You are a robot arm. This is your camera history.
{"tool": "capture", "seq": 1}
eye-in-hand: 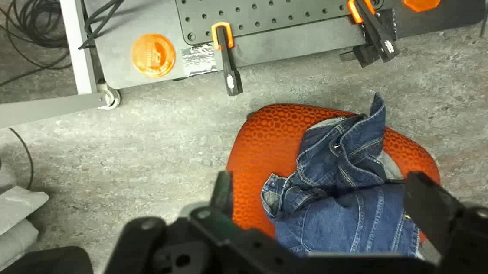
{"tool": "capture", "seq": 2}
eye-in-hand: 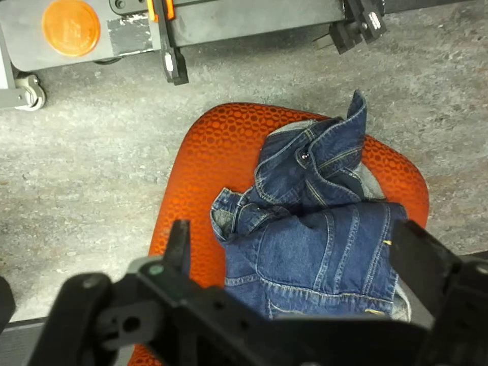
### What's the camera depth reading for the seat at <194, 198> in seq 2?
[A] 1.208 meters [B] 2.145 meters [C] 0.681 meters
C

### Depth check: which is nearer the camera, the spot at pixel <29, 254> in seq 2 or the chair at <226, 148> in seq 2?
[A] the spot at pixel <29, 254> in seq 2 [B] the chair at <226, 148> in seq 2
B

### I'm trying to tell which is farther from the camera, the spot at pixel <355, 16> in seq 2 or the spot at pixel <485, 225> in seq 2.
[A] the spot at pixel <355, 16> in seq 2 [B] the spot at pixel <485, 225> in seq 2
B

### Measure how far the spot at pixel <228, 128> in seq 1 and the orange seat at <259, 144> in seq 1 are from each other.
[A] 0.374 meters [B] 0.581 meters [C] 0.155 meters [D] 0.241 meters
B

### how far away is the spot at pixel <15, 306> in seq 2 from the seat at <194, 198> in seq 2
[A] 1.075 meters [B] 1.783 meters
A

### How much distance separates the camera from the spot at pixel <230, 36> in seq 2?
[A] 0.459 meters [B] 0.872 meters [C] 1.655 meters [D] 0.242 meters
A

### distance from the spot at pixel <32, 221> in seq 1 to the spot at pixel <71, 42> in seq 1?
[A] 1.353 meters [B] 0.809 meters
B

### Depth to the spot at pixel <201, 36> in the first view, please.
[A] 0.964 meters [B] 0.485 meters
B

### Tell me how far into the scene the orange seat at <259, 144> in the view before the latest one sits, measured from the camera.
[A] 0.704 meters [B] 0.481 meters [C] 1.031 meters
A

